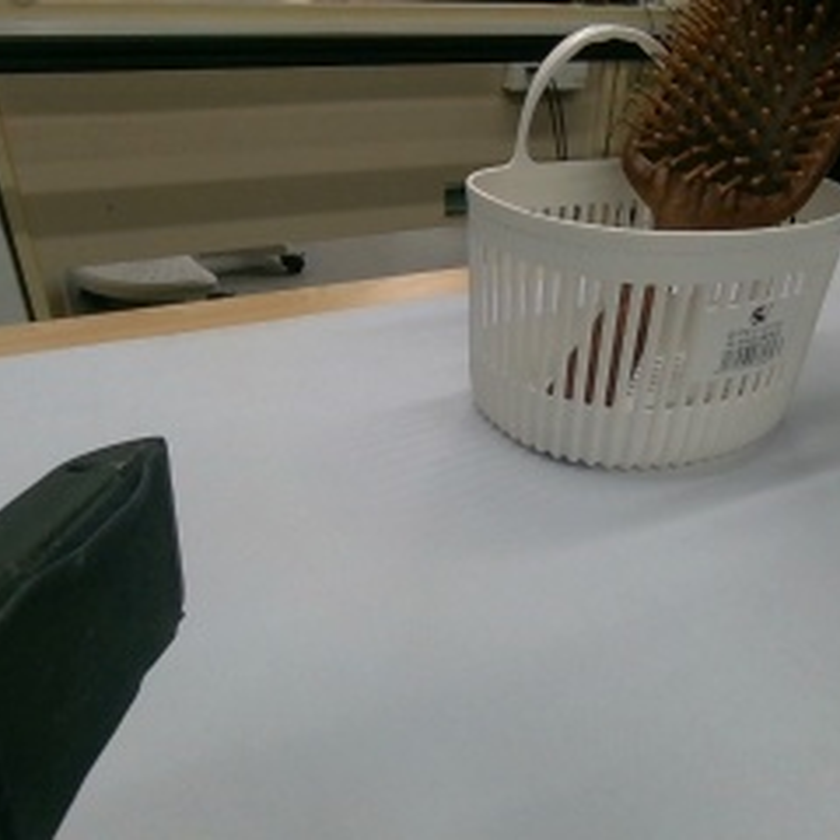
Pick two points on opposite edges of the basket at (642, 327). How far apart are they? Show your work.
Physical size ~ 14.5 cm
Edges: (469, 201), (817, 319)
Apparent size = sqrt((817 - 469)**2 + (319 - 201)**2) = 367 px
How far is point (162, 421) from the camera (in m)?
0.335
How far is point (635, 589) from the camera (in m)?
0.250
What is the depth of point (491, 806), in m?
0.183
